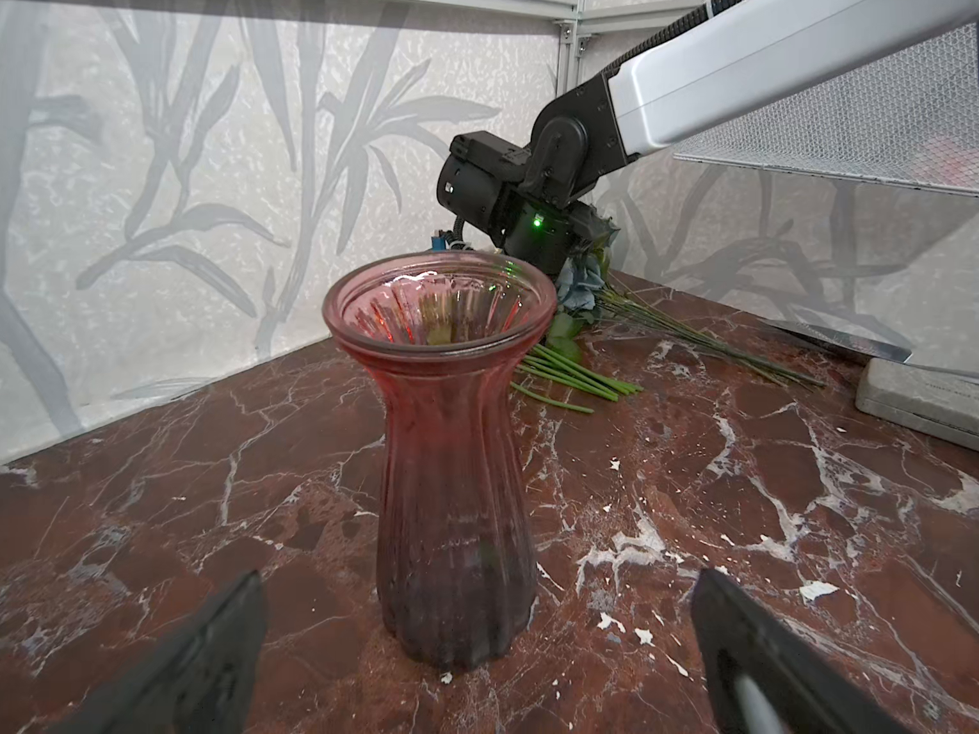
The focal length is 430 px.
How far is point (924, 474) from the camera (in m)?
0.388
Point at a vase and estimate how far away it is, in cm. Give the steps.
Location: (436, 319)
Endpoints: (413, 657), (443, 252)
Apparent span = √((443 − 413)² + (657 − 252)²) = 406 px
Real span ≈ 22.0 cm
Distance from the camera = focal length × real span / apparent span = 430 × 22.0 / 406 = 23.3 cm
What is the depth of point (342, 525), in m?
0.349
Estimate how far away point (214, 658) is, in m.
0.077
